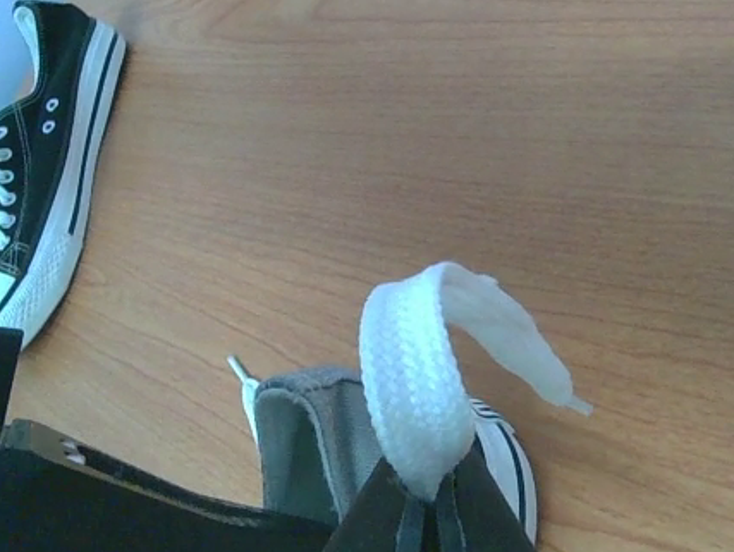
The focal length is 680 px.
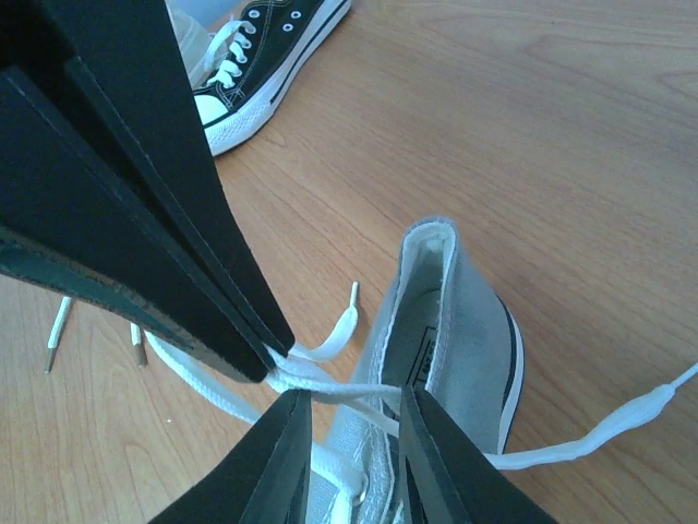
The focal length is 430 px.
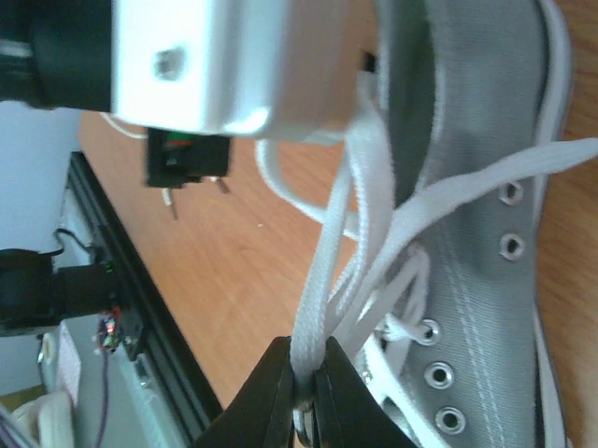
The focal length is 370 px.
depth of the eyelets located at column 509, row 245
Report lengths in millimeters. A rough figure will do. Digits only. 123
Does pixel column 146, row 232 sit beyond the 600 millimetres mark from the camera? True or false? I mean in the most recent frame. False.
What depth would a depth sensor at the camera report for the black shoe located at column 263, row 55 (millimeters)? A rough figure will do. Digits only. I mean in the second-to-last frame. 378
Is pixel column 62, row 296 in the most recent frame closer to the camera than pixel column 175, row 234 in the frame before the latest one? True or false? False.
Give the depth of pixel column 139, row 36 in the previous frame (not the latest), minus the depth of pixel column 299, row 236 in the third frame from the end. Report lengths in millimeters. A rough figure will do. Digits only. -232
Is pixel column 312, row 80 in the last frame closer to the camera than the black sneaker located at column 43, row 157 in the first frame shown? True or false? True.
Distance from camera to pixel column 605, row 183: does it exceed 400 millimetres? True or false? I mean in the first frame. False.
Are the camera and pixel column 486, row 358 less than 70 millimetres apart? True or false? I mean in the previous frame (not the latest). False.
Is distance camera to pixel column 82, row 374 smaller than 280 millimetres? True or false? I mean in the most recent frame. False.
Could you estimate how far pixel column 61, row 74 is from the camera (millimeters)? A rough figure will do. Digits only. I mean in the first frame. 465
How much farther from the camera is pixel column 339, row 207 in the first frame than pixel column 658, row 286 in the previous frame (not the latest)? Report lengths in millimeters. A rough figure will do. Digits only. 97
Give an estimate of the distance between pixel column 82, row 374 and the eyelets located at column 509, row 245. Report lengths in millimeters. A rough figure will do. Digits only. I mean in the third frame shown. 678
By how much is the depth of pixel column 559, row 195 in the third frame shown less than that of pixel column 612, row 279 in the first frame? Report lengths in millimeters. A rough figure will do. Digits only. 53
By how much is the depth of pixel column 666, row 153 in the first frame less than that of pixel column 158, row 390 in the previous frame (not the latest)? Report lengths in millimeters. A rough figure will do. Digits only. 66
